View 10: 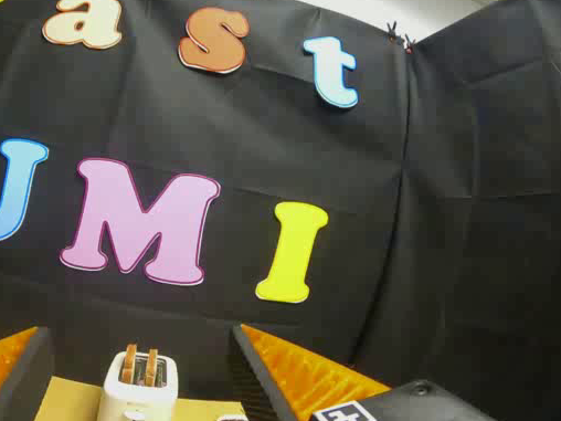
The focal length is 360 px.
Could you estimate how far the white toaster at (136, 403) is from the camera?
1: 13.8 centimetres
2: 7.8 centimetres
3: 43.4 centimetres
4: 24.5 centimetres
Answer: 3
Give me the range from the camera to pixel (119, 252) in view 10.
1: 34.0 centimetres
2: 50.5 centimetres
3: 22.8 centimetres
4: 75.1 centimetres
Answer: 4
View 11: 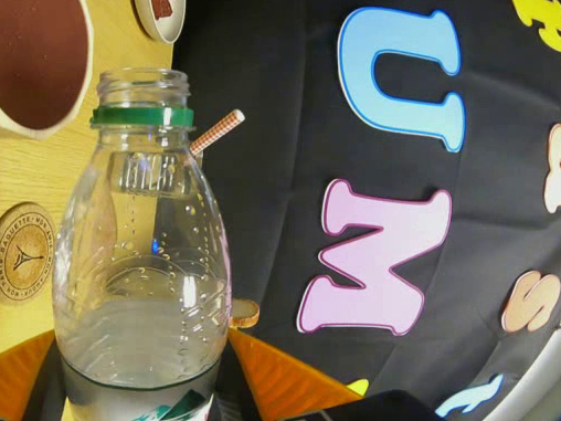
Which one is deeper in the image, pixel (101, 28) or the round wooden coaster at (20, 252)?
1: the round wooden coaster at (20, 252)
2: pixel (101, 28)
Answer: 2
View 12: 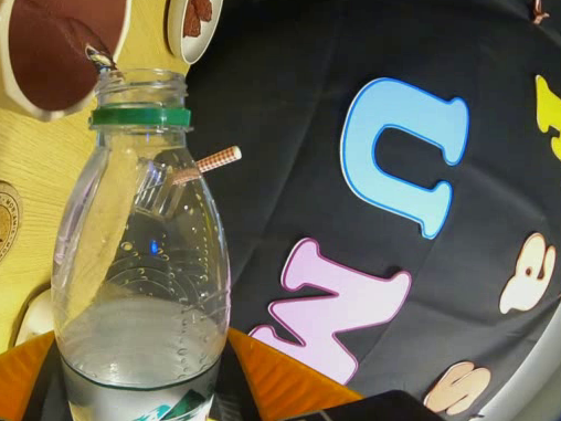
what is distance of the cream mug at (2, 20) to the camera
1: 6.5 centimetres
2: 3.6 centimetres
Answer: 1
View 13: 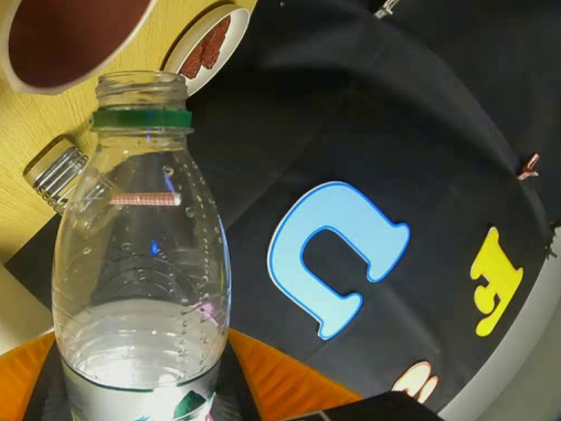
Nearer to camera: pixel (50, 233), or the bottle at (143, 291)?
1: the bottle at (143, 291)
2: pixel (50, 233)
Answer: 1
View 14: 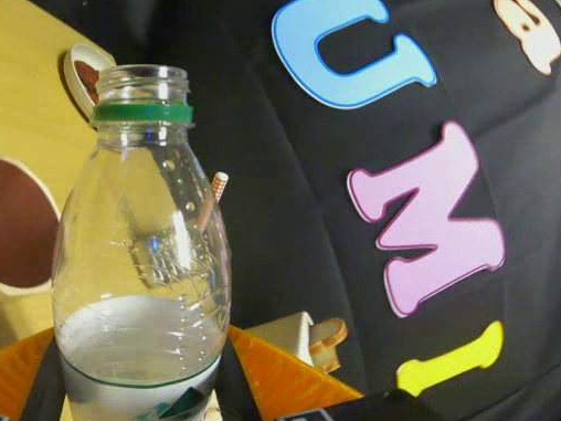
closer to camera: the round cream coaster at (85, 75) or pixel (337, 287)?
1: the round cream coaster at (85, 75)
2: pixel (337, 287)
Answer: 1
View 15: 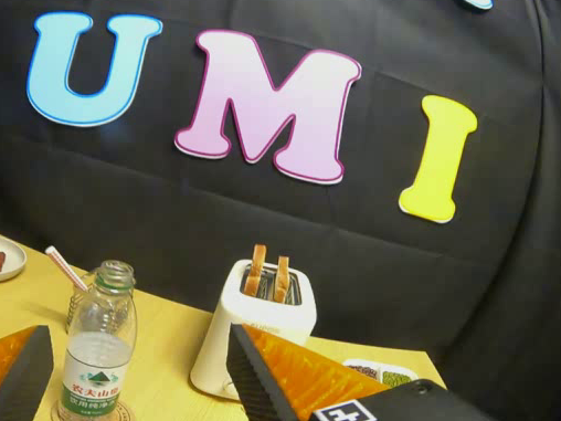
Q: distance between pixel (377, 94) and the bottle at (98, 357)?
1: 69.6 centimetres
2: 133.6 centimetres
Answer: 1
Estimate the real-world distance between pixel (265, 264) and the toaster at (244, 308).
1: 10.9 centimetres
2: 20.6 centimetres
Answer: 2
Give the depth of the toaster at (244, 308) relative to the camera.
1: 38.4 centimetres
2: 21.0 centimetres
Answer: 1
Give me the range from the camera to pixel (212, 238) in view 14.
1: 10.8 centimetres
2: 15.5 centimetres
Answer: 1
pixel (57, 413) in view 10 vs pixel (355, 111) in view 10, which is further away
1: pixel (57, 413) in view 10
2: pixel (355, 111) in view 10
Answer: 2
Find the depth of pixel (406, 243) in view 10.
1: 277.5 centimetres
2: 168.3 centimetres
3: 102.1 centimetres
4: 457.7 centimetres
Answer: 3
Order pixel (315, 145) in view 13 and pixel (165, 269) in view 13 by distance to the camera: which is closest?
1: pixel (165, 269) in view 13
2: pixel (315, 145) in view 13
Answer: 1
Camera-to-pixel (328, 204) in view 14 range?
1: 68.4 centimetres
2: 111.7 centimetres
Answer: 1
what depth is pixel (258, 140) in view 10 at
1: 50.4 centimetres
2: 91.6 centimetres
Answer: 2
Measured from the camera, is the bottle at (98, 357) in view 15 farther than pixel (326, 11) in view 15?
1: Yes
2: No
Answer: 2
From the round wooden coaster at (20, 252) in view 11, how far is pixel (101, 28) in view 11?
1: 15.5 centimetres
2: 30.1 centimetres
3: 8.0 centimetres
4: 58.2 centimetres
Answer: 2
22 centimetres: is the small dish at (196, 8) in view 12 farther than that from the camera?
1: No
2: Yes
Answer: 2
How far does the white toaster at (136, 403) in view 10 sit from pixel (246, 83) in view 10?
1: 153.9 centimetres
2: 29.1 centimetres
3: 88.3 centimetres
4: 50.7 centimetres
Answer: 3
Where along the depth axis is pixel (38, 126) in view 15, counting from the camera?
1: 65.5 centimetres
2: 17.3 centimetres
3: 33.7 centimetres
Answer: 1
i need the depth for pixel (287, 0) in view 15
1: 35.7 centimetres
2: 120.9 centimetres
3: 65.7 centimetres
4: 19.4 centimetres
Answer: 3
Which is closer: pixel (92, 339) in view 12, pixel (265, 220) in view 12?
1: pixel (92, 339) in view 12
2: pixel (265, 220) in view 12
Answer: 1
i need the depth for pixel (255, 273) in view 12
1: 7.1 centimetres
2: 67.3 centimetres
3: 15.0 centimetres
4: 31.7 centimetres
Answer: 2
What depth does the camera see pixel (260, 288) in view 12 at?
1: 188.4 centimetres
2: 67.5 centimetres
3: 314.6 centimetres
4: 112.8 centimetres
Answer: 2
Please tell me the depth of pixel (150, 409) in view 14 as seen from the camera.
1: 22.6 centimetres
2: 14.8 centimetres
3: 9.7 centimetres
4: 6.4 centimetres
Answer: 3
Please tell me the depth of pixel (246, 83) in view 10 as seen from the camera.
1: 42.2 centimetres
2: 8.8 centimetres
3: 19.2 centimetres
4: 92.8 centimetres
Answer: 4
